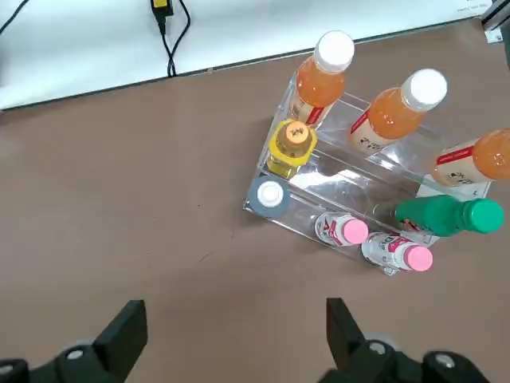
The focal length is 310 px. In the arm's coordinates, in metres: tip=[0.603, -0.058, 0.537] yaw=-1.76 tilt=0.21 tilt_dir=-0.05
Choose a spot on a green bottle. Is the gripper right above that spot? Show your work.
Green bottle: pixel (441, 215)
Going straight down, the gripper lands at: (260, 239)
Offset right in the picture ≈ 0.272 m
Offset up in the picture ≈ 0.045 m
Picture right, in the arm's axes = (cos(yaw), sin(yaw)) = (cos(-1.76), sin(-1.76)) = (-0.188, -0.982)
Picture up, in the arm's axes = (-sin(yaw), cos(yaw)) = (0.982, -0.188)
Move = offset right × picture right + offset up × picture up = 0.272 × (-0.188, -0.982) + 0.045 × (0.982, -0.188) = (-0.007, -0.276) m
Target = tip + move = (0.603, -0.058) + (-0.007, -0.276) = (0.596, -0.334) m
Length of the move = √((-0.007)² + (-0.276)²) = 0.276 m
Lined up (within 0.02 m)? 0.276 ≥ 0.02, so no
